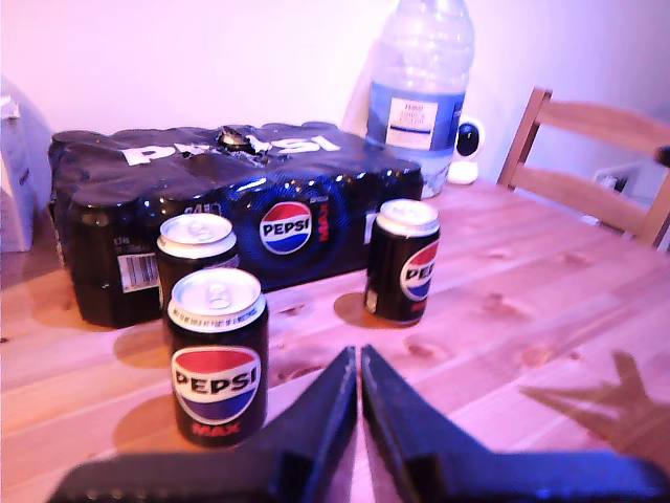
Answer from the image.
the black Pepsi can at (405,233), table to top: 4 in
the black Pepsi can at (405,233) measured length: 5 in
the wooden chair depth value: 32 in
